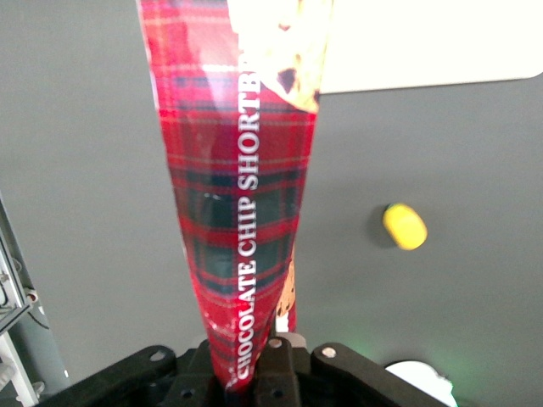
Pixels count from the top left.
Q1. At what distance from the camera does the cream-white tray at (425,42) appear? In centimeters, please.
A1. about 45.3cm

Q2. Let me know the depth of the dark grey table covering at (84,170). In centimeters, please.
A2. about 50.1cm

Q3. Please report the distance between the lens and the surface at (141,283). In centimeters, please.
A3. about 56.7cm

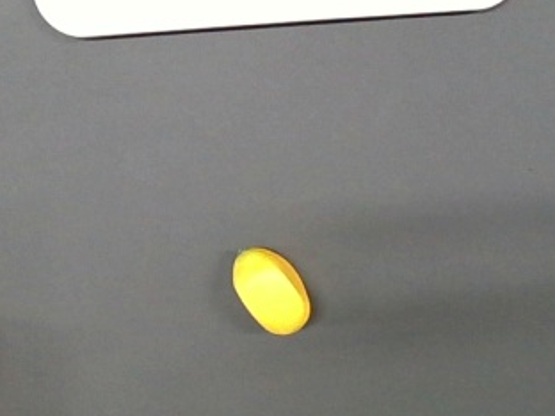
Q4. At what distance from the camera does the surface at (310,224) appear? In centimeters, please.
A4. about 58.8cm

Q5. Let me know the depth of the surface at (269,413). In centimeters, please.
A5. about 63.4cm

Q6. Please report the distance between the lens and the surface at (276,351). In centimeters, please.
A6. about 61.8cm

